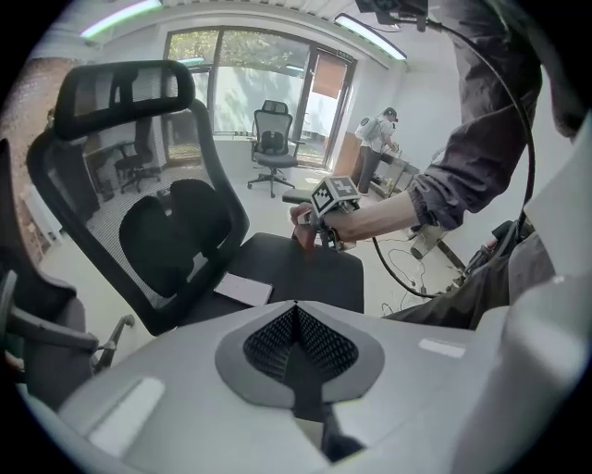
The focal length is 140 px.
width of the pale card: 0.070 m
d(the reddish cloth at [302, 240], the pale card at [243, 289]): 0.228 m
